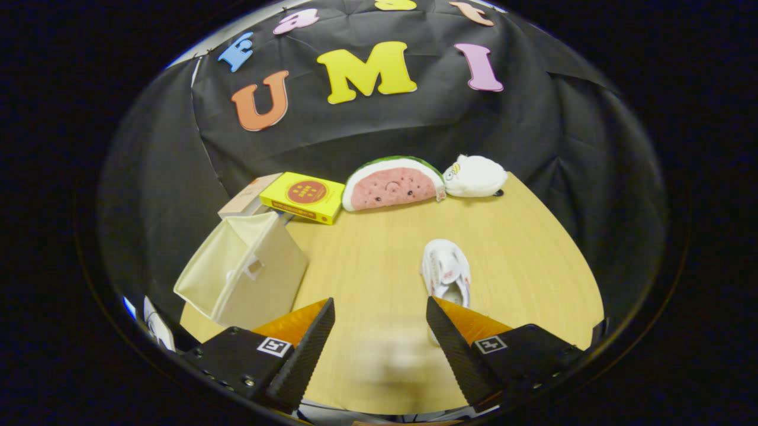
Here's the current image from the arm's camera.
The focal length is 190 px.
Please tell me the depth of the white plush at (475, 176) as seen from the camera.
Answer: 19.0 in
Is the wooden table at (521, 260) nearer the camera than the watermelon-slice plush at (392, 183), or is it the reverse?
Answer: The wooden table
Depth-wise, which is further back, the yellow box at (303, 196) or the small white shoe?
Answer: The yellow box
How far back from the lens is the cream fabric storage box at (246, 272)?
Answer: 9.4 in
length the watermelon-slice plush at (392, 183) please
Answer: 10.7 in
